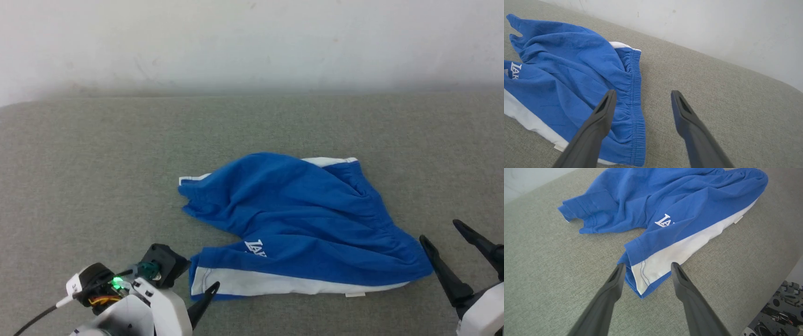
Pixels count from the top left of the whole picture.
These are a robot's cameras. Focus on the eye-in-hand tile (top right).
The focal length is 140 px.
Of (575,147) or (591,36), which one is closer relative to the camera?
(575,147)

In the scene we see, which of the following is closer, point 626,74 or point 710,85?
point 626,74

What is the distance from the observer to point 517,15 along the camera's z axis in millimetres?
357

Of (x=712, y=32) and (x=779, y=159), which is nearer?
(x=779, y=159)

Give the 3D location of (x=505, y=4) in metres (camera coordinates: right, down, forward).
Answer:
(-0.484, -0.259, 0.401)

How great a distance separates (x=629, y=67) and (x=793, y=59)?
1.643 ft

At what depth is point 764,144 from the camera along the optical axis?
0.795ft

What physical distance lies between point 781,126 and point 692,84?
17.8 centimetres

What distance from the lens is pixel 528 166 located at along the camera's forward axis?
165mm

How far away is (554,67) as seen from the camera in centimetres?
21.9

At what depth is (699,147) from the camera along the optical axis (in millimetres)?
69

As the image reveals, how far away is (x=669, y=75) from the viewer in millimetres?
298

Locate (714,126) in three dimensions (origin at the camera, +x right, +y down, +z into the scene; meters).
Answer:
(0.097, 0.069, 0.241)

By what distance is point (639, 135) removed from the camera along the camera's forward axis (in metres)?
0.17

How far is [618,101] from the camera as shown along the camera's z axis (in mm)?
215

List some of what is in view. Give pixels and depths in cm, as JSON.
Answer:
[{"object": "elastic waistband", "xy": [633, 82], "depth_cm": 23.1}]

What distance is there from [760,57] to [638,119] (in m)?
0.47

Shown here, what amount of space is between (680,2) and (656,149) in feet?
1.38
